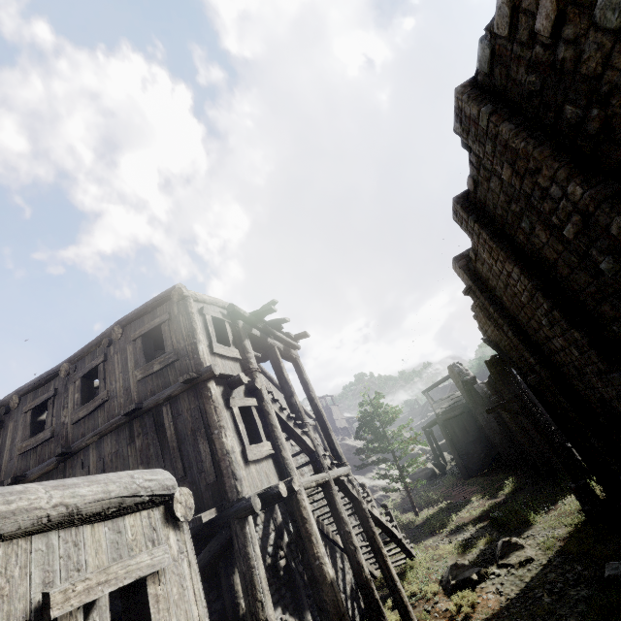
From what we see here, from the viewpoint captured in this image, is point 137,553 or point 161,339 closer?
point 137,553

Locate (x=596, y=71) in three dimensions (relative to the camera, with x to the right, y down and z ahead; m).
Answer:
(4.28, -3.58, 4.65)

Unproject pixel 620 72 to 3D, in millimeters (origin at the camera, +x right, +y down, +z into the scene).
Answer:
(4349, -3341, 4355)

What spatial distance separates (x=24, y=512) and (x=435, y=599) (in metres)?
13.1

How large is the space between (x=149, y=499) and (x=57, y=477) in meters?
6.20

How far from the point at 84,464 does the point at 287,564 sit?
6.38 m

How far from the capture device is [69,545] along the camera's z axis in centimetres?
300

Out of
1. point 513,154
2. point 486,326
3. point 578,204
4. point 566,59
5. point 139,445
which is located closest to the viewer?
point 566,59

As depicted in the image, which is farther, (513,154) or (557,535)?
(557,535)

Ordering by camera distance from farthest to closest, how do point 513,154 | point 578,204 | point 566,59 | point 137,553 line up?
point 513,154
point 578,204
point 566,59
point 137,553

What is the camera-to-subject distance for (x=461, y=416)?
2742 cm

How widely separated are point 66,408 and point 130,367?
2437 mm

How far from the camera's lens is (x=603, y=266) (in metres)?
6.05

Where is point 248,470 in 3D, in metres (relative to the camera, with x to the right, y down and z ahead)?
(-1.34, 3.47, 6.75)

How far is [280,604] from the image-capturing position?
326 inches

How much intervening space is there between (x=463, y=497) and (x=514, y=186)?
21055mm

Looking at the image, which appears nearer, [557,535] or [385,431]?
[557,535]

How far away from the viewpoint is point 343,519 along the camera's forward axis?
30.0 ft

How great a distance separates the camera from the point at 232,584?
735 cm

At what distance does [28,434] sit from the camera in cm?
895

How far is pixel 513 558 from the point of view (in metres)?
10.9

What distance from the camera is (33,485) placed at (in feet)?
10.1

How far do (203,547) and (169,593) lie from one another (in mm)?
5437
